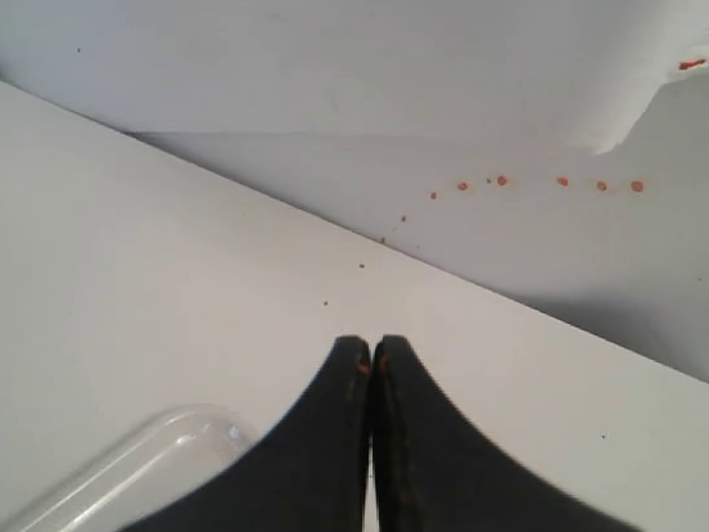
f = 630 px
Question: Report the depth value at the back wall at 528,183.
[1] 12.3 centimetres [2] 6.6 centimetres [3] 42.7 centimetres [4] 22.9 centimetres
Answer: [3] 42.7 centimetres

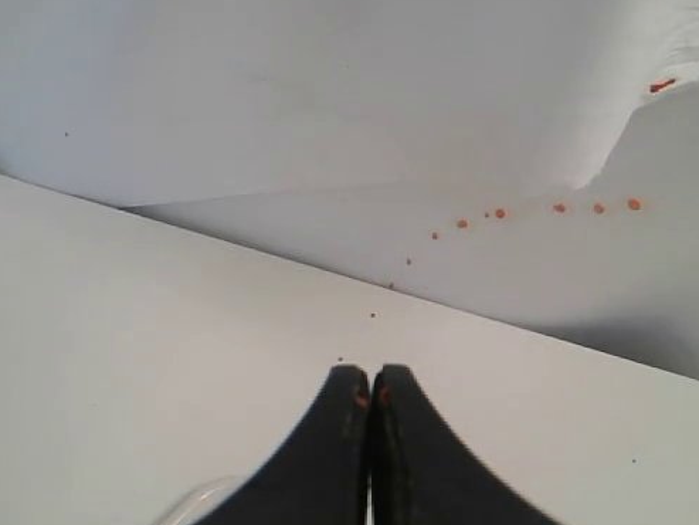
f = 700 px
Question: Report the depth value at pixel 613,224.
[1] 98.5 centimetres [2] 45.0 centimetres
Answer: [2] 45.0 centimetres

